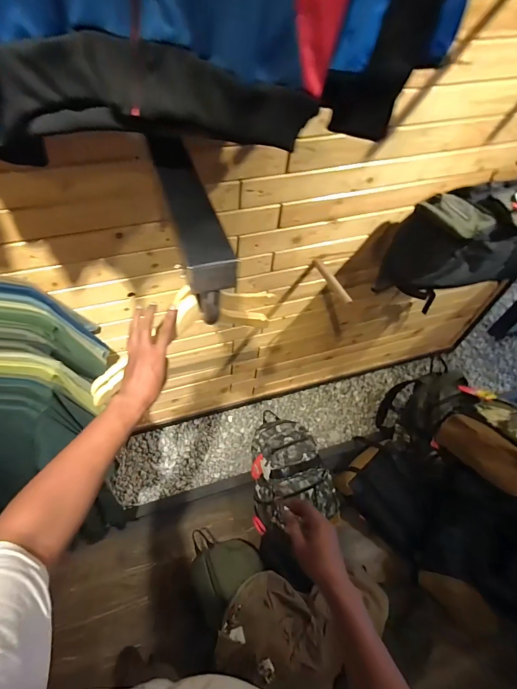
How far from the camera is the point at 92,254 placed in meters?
0.843

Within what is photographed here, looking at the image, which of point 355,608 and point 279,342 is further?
point 279,342

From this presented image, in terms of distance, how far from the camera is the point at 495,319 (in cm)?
215.1

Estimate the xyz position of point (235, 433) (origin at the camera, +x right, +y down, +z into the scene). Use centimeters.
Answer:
(-11.7, 43.4, 156.4)

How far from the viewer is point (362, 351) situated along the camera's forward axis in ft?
5.518

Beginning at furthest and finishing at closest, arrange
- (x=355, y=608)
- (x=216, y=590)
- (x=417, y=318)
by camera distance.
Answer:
(x=417, y=318), (x=216, y=590), (x=355, y=608)

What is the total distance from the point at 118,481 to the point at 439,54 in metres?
1.549

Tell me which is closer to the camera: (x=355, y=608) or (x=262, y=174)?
(x=355, y=608)

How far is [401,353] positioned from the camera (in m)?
1.762

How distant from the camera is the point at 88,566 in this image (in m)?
1.180

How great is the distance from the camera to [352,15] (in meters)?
0.442

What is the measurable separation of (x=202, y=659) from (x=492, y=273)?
1455 millimetres

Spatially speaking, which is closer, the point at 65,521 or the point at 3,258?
the point at 65,521

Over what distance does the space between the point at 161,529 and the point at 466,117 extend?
1.653 meters

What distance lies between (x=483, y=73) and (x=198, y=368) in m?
1.114

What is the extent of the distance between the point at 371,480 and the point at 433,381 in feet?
1.580

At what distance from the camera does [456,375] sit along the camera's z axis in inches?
55.74

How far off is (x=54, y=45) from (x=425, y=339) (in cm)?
175.5

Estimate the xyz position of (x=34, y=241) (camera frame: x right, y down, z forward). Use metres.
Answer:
(-0.510, -0.226, 0.759)

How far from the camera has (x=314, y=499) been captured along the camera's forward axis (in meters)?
1.276

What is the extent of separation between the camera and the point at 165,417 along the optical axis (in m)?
1.492

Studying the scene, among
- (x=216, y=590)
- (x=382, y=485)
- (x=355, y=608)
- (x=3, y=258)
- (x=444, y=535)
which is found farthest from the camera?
(x=382, y=485)

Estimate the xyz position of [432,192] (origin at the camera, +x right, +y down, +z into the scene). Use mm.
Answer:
(504, -432, 1112)
